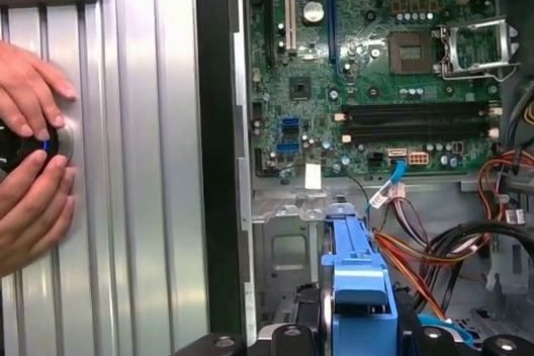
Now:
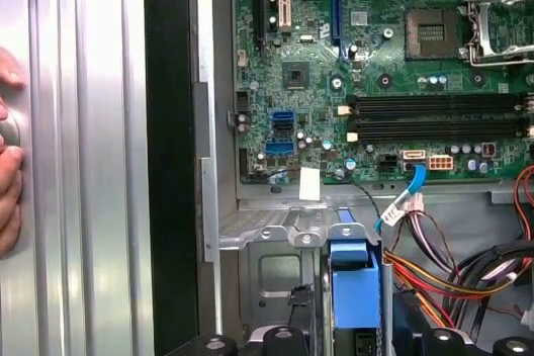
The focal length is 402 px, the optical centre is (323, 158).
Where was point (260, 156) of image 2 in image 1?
[272, 154]
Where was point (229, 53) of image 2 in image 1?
[247, 70]
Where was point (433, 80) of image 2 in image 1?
[412, 91]
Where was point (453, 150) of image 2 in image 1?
[429, 148]
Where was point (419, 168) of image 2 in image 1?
[400, 162]
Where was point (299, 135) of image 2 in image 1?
[304, 137]
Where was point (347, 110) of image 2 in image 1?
[342, 117]
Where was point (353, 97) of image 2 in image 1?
[347, 106]
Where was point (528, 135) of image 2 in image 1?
[489, 135]
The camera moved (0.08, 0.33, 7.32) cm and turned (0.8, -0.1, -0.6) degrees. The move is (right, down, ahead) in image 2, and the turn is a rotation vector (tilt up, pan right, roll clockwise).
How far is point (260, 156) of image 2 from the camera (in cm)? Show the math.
Same point in image 1: (272, 154)
Lens distortion: small
With the camera's turn undone = (272, 154) rotated by (-0.8, 0.1, 0.6) degrees = (273, 159)
Shift in x = 273 - 260 = 13 px
Pixels from centre = 273 - 323 = -50 px
Depth = (focal length × move right - pixels from centre × move ahead) / shift = (402 × 0.08 - (-50) × 7.32) / 13 = (32.16 - (-366)) / 13 = 398.16 / 13 = 30.6 cm
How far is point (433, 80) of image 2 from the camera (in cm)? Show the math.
Same point in image 1: (412, 91)
Lens distortion: small
With the camera's turn undone = (412, 91) rotated by (-0.8, 0.1, 0.6) degrees = (413, 98)
Shift in x = 413 - 433 = -20 px
Pixels from centre = 413 - 323 = 90 px
Depth = (focal length × move right - pixels from centre × move ahead) / shift = (402 × 0.08 - 90 × 7.32) / (-20) = (32.16 - 658.8) / (-20) = -626.64 / (-20) = 31.3 cm
